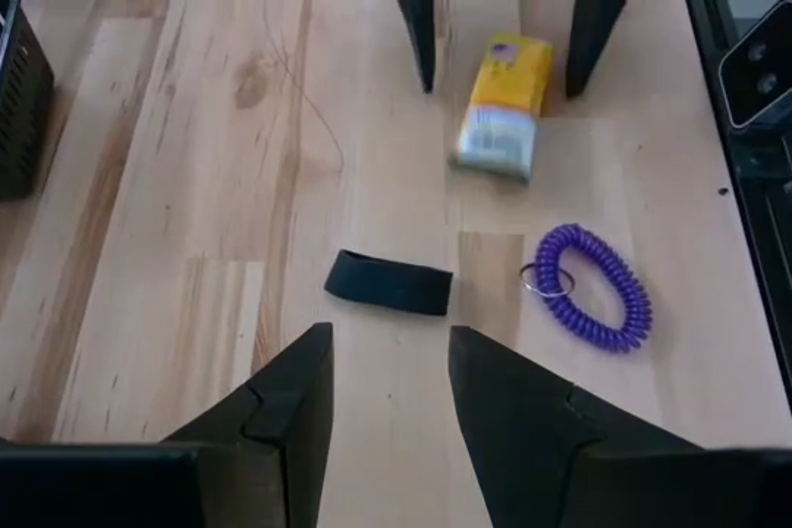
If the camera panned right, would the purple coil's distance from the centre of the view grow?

no

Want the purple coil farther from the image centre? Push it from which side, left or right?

left

